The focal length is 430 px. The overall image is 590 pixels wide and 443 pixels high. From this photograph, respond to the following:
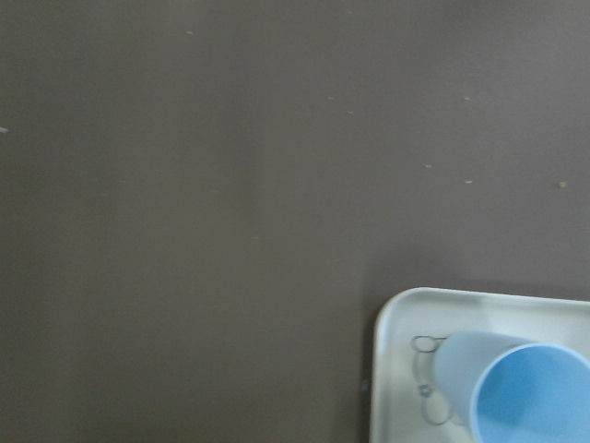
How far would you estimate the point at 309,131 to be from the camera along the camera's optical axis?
12.14 inches

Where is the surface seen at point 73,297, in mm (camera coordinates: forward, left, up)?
(296, 154, -51)

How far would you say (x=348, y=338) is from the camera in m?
0.304

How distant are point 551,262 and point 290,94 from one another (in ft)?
0.743

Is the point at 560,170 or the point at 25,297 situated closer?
the point at 25,297

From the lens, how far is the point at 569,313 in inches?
12.28

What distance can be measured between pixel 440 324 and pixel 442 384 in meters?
0.040

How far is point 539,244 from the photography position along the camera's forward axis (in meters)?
0.314

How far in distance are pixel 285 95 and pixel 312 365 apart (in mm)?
193

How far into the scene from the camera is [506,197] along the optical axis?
0.314 metres

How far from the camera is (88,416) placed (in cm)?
29.4

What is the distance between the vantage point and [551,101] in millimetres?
318

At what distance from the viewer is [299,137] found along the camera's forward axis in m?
0.308

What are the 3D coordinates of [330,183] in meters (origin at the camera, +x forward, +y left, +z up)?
(0.308, -0.025, 0.029)

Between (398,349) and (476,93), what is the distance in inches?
7.66

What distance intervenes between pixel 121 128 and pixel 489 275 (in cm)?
28.4

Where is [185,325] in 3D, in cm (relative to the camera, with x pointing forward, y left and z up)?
(30.0, 7.7, -7.1)

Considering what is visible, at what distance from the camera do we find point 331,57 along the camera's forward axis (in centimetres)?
31.1

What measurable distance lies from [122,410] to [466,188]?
11.39 inches
